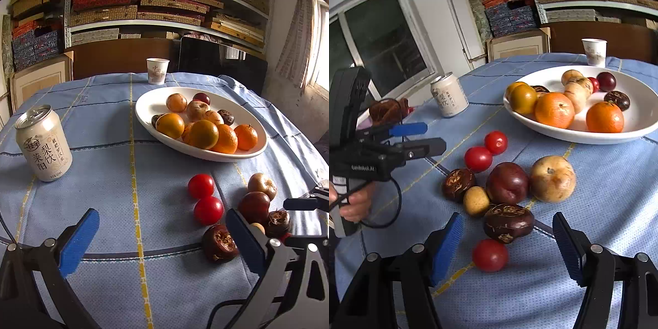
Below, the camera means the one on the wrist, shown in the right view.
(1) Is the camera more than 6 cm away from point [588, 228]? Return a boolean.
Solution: True
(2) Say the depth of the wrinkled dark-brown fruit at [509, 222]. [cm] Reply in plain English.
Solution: The wrinkled dark-brown fruit at [509, 222] is at a depth of 11.6 cm.
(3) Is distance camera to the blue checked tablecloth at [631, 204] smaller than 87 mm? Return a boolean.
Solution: False
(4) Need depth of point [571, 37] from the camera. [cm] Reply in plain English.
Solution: Along the camera's viewing axis, point [571, 37] is 90.6 cm out.
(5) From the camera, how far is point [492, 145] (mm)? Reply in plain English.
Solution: Looking through the camera, point [492, 145] is about 201 mm away.
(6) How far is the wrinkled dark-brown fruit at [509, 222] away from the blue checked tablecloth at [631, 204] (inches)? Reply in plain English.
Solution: The blue checked tablecloth at [631, 204] lies at a distance from the wrinkled dark-brown fruit at [509, 222] of about 4.4 in.
